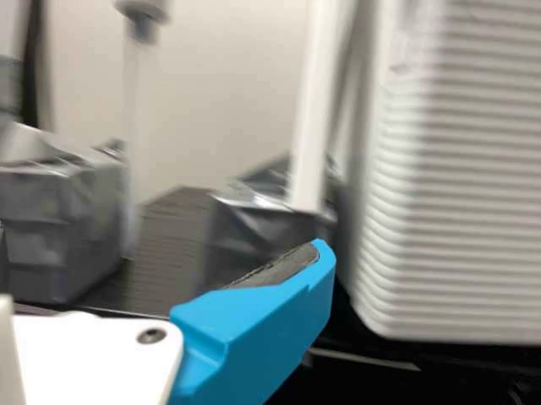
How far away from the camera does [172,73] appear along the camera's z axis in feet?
2.674

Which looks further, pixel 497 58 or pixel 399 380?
pixel 399 380

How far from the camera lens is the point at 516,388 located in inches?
11.15

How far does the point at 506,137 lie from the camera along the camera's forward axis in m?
0.201

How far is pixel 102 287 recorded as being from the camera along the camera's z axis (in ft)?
1.150

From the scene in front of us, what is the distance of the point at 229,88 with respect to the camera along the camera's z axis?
796 millimetres

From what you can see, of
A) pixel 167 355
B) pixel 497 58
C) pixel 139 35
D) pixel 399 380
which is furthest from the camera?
pixel 399 380

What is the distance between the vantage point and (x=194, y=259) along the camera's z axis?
0.429 metres

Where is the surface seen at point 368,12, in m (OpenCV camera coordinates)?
(0.070, -0.135, 0.263)

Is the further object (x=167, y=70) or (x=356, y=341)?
(x=167, y=70)

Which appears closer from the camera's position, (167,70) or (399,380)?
(399,380)

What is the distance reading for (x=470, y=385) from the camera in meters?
0.285

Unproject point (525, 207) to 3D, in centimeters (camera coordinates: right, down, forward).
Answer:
(14.3, 0.2, 20.9)

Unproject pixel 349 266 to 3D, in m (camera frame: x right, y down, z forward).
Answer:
(0.059, 0.047, 0.274)

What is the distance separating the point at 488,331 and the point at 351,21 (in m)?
0.230

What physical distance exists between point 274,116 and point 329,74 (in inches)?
22.50

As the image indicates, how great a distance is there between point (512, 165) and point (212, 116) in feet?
2.257

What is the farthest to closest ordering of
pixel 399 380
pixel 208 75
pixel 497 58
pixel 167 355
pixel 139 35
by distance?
pixel 208 75
pixel 399 380
pixel 139 35
pixel 497 58
pixel 167 355

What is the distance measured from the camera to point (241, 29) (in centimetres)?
76.6

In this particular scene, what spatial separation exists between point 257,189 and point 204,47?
2.068ft

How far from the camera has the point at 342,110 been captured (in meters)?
0.316

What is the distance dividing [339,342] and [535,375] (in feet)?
0.489

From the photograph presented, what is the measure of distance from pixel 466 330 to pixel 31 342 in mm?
237
